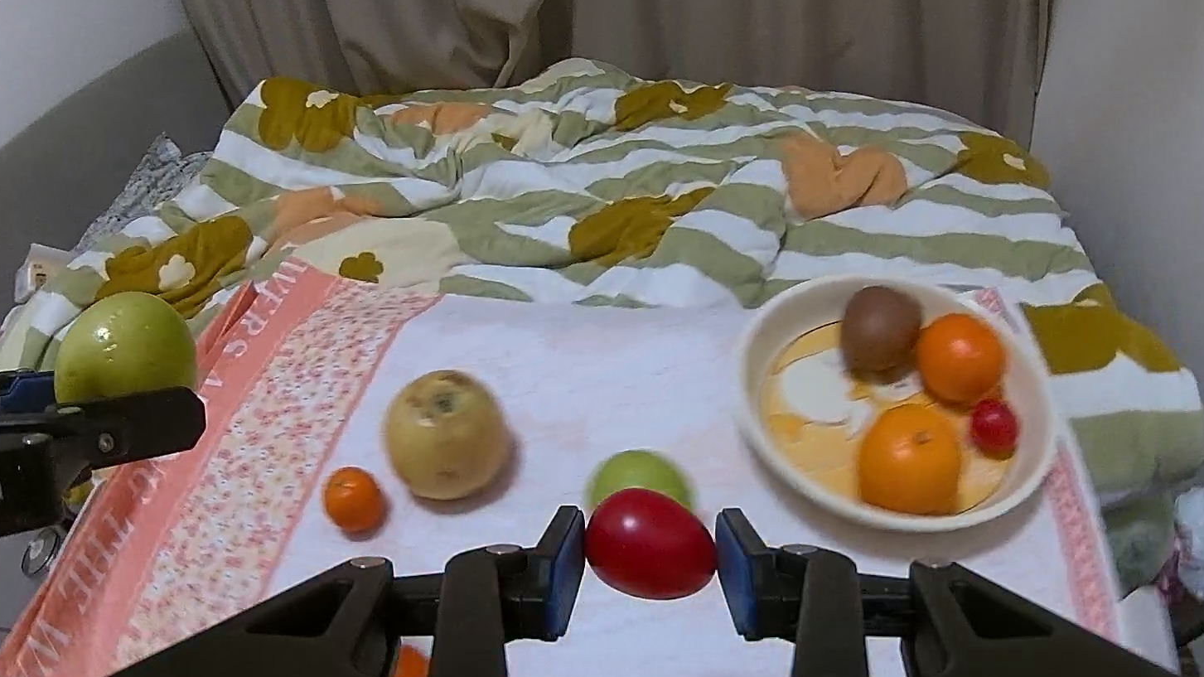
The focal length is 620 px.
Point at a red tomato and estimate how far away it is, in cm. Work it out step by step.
Position in the image: (648, 548)
Endpoints: (631, 595), (671, 499)
Span in pixels = sqrt((671 - 631)^2 + (595 - 499)^2) = 104 px
Real span ≈ 2.4 cm
Distance = focal length * real span / span in pixels = 620 * 2.4 / 104 = 14.3 cm
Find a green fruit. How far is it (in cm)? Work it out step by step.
Position in the image: (626, 469)
Endpoints: (590, 480), (686, 480)
Span in pixels = 686 - 590 = 96 px
Real span ≈ 4.6 cm
Distance = focal length * real span / span in pixels = 620 * 4.6 / 96 = 29.7 cm
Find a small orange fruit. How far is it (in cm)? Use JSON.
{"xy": [911, 458], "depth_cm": 27.7}
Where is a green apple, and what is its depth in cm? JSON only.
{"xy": [128, 342], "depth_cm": 13.3}
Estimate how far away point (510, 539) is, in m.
0.317
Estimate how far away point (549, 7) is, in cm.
122.5
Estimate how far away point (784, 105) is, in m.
1.124
